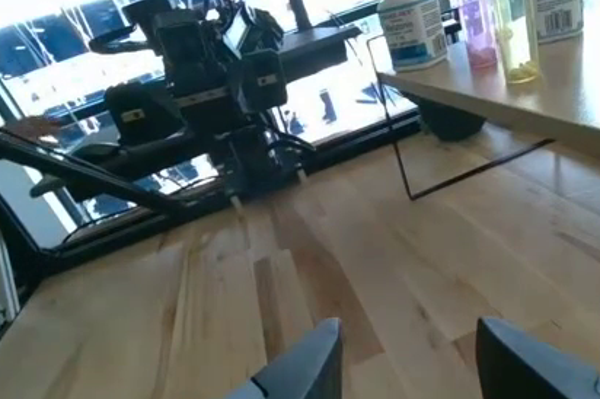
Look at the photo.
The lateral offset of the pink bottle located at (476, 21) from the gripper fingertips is 69mm right.
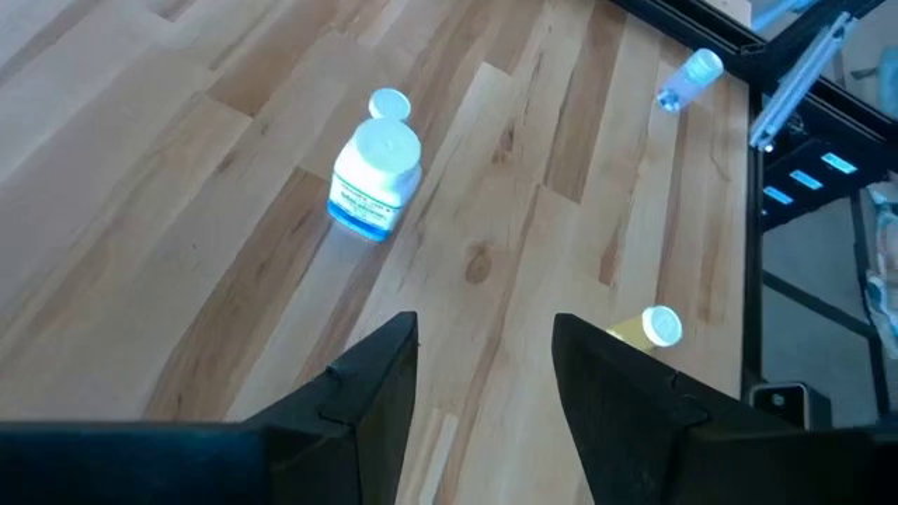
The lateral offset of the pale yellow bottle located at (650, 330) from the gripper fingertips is 122mm right.
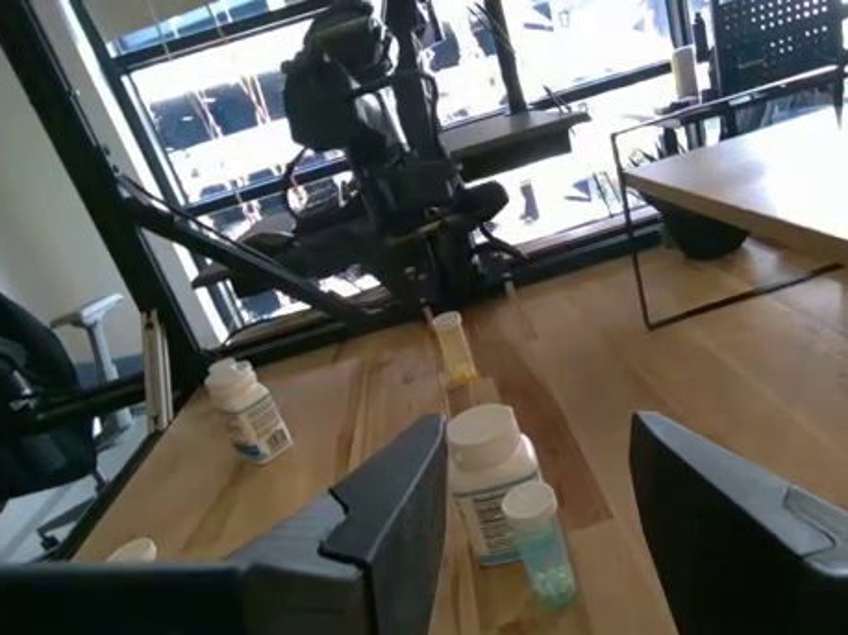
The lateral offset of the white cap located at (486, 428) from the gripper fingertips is 13mm left.
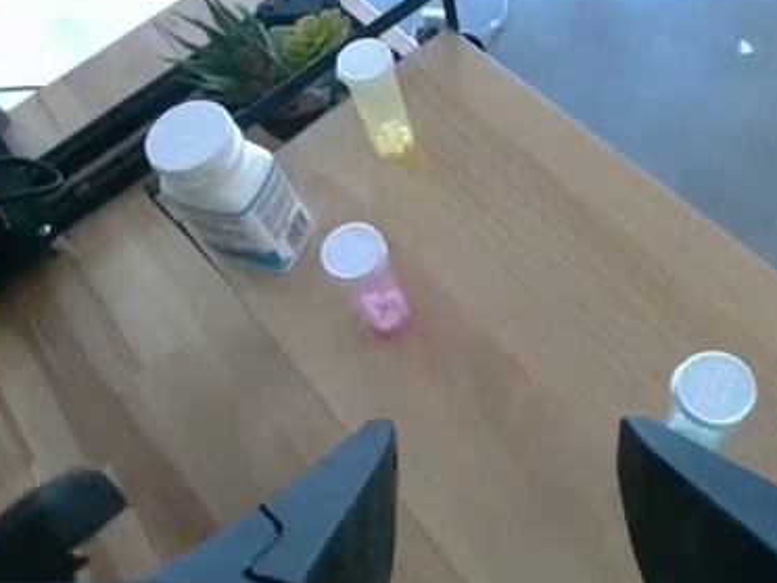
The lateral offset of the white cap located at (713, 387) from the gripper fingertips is 77mm right.
